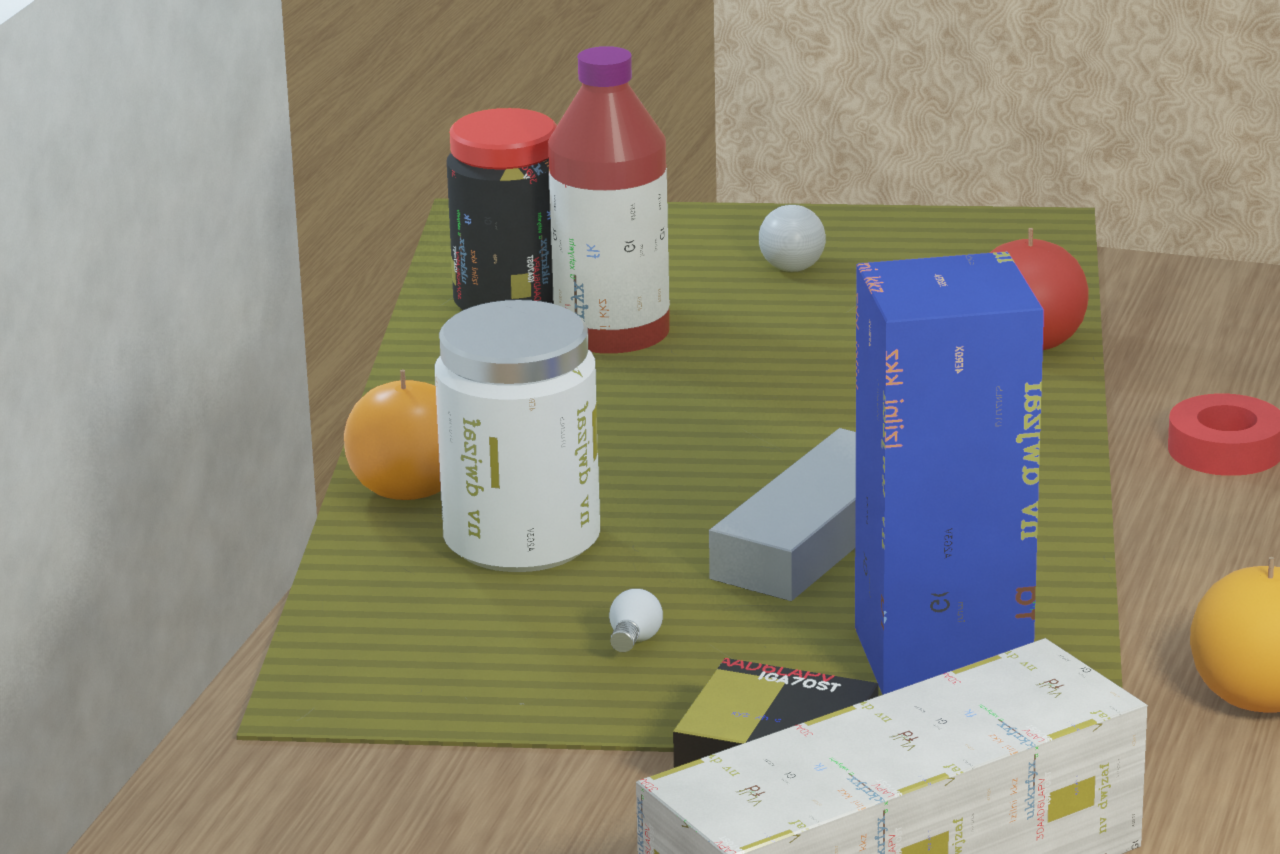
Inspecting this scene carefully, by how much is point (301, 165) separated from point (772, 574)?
9.019ft

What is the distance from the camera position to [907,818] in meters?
1.504

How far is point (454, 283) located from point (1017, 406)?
21.42 inches

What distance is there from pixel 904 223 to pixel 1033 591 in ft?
1.864

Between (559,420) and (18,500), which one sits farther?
(18,500)

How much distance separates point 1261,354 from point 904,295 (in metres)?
0.463

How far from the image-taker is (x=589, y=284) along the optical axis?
2.046 meters

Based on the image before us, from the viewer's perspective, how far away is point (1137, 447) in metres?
1.945

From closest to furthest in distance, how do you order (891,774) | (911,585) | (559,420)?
(891,774)
(911,585)
(559,420)

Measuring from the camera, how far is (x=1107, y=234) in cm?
245.8

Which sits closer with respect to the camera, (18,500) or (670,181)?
(18,500)

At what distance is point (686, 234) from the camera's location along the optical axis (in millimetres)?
2217

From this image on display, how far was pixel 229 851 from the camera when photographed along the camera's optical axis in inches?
63.16

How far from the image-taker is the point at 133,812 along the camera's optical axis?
1.635 m

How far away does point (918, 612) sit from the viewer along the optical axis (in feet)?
5.545

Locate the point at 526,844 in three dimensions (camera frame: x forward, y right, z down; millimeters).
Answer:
(1604, -50, 185)

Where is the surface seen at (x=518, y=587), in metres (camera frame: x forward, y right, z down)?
(1.814, -0.061, 0.080)
